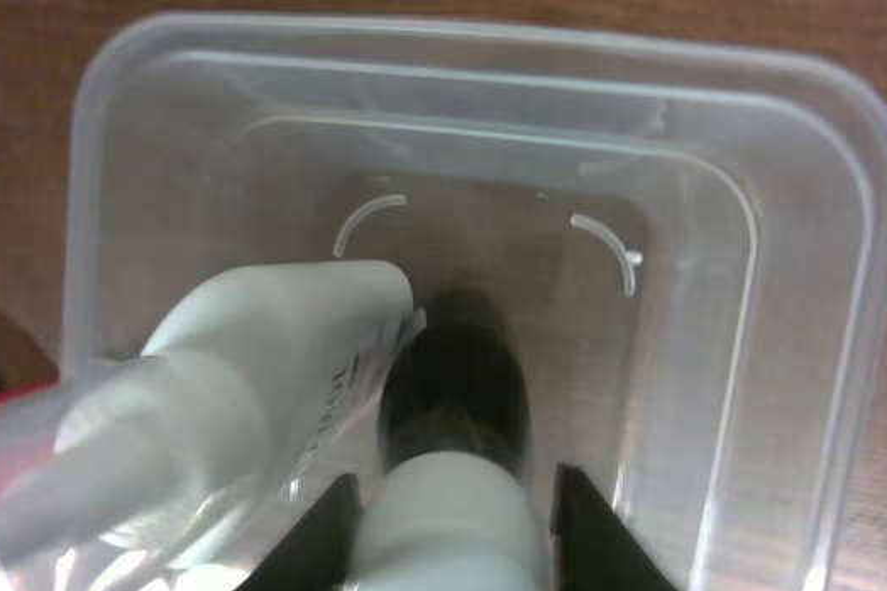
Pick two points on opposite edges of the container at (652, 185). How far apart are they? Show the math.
True span ≈ 28.5 cm
Edge pixels: (70, 193), (877, 356)
Apparent span = √((877 − 70)² + (356 − 193)²) = 823 px
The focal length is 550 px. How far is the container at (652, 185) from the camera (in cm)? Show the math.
Depth = focal length × true span / apparent span = 550 × 28.5 / 823 = 19.0 cm
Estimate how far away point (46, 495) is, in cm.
6.0
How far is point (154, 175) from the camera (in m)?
0.202
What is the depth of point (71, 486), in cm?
6.3
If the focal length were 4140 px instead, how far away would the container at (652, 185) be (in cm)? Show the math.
Depth = focal length × true span / apparent span = 4140 × 28.5 / 823 = 143.4 cm
